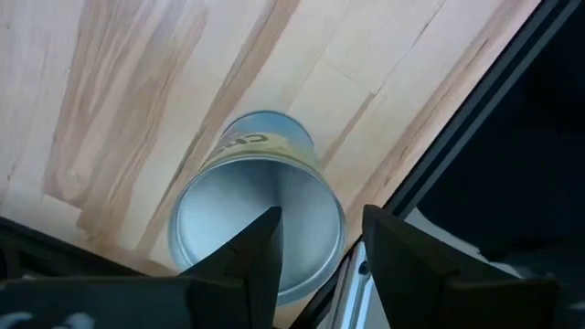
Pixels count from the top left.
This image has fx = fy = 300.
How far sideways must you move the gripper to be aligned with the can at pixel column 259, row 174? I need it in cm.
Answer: left: 2.3 cm
